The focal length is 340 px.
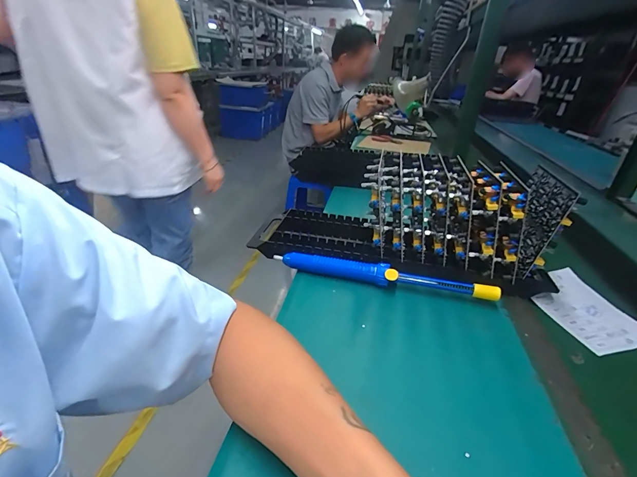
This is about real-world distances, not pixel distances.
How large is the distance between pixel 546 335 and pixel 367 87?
2110 millimetres

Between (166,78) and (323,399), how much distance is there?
3.037 feet

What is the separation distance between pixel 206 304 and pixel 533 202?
1.585 feet

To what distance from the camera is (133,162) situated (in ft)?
3.091

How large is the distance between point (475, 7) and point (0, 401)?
136.8 centimetres

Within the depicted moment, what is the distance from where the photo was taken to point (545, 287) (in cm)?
47.8

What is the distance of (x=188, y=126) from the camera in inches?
38.07

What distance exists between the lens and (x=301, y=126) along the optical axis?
5.615 feet

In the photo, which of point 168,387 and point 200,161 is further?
point 200,161

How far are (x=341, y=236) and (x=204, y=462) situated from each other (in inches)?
36.02

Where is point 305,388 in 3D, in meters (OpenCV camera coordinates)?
(-0.010, 0.118, 0.266)

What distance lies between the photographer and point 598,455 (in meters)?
0.295

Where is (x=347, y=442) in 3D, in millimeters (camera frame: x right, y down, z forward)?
(19, 137, 227)

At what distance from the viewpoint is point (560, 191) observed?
0.452 m

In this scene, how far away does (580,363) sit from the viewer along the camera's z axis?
395 millimetres

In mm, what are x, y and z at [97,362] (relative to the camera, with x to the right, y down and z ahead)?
(-162, 91, 248)

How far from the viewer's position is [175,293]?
28.8 cm

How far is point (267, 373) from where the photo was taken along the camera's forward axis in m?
0.279

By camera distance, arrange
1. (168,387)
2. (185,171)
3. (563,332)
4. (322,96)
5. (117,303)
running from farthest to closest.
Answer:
(322,96) > (185,171) > (563,332) > (168,387) > (117,303)

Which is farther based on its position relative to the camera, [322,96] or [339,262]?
[322,96]

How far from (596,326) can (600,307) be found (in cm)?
4.4

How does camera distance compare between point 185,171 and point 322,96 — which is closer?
point 185,171

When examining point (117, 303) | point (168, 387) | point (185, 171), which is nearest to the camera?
point (117, 303)
